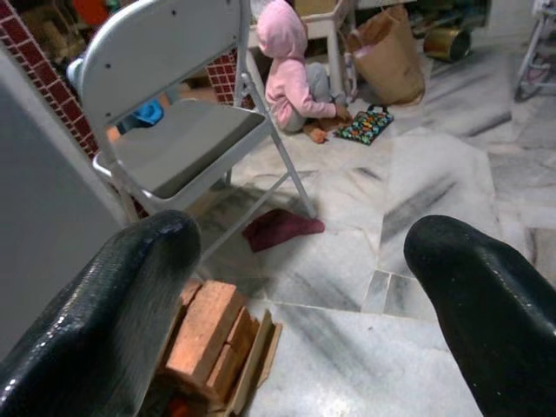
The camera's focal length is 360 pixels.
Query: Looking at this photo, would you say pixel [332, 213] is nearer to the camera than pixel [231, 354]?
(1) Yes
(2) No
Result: 2
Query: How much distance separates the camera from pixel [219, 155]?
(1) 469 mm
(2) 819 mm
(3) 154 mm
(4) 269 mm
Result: 2
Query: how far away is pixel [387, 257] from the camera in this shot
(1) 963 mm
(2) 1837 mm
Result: 1
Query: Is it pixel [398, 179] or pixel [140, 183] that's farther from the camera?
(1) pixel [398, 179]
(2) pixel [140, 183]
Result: 1
